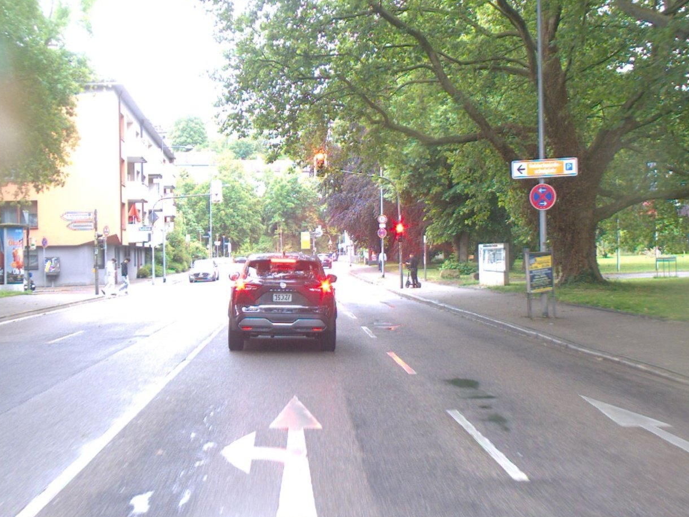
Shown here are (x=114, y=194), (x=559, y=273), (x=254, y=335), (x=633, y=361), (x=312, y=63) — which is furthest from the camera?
(x=114, y=194)

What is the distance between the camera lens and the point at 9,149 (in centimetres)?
3198

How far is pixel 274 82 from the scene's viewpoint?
31191 mm

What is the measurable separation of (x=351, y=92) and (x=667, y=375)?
78.2ft

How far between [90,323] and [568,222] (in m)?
17.4

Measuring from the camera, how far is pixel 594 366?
13388mm

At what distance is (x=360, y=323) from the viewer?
22.1 m

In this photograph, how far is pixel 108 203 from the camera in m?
55.7

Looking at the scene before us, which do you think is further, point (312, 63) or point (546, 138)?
point (312, 63)

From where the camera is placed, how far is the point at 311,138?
127 feet

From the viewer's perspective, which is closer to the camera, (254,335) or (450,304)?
(254,335)

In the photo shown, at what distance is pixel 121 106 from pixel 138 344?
148 feet

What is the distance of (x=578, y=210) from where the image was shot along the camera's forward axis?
3240 cm

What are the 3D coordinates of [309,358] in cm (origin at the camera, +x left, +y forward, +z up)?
(57, 1434, -151)

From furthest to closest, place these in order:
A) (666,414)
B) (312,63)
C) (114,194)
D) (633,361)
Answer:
(114,194)
(312,63)
(633,361)
(666,414)

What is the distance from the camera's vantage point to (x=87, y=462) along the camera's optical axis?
22.6 ft

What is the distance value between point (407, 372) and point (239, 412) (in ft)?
12.5

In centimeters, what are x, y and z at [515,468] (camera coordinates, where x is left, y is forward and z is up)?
(-126, 674, -147)

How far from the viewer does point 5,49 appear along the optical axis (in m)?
26.1

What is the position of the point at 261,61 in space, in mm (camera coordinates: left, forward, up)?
(2911, 31848, 6594)

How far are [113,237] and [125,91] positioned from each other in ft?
29.3

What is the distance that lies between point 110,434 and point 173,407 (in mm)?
1567
